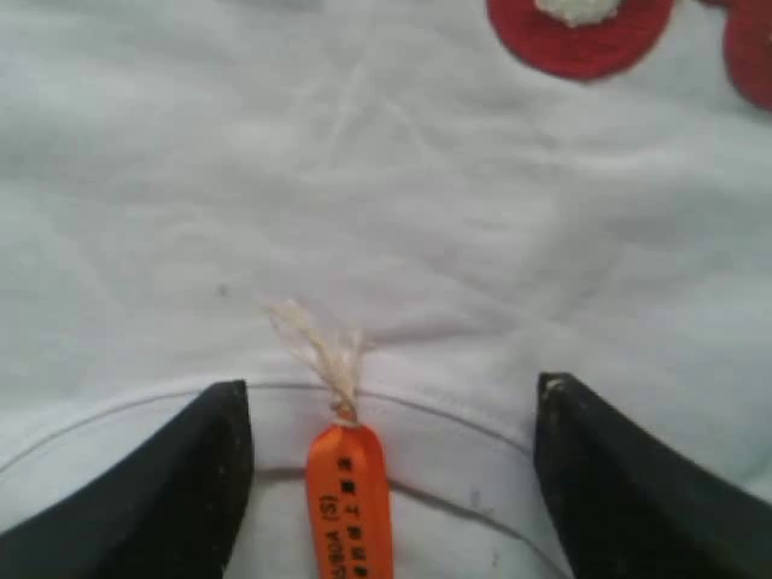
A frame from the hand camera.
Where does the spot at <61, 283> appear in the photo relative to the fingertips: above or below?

above

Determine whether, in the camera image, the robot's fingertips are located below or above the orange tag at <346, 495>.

above

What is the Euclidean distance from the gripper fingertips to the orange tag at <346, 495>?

0.8 in

